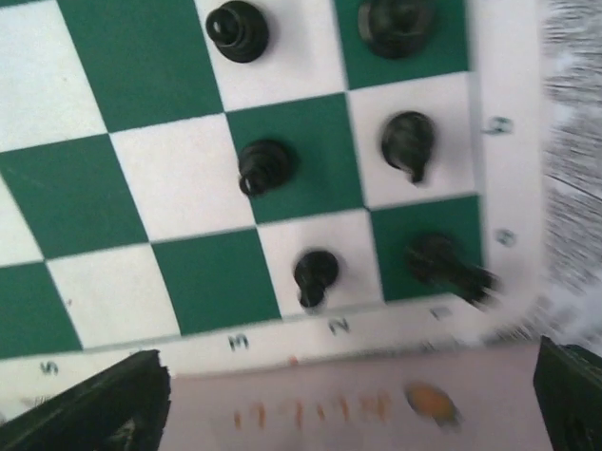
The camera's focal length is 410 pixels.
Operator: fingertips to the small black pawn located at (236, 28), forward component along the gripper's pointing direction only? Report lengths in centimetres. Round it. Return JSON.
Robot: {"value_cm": 4}
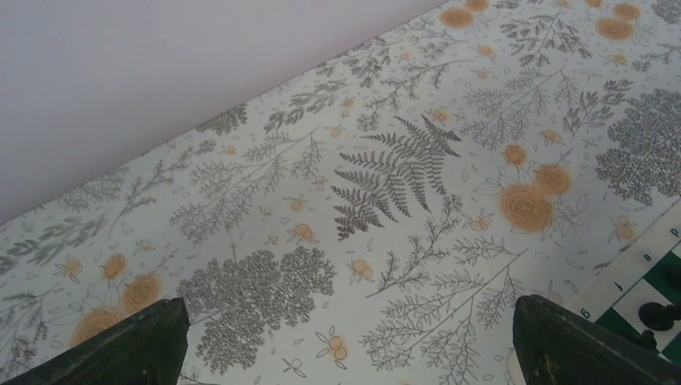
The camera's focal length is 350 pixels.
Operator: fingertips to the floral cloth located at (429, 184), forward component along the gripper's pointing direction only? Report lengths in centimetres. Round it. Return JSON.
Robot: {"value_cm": 22}
